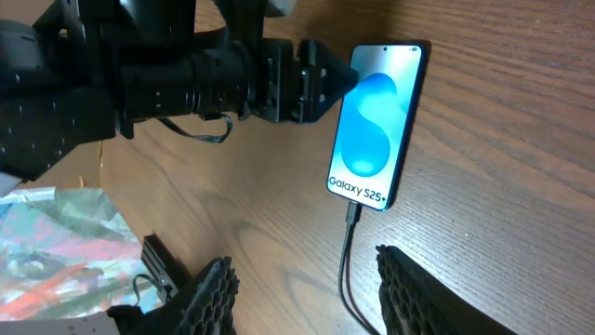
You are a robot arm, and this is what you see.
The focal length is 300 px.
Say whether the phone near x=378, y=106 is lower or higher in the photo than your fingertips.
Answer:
Higher
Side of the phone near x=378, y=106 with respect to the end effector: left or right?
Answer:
Right
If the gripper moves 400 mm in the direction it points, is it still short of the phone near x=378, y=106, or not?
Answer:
No
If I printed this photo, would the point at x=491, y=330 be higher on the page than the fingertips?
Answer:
No
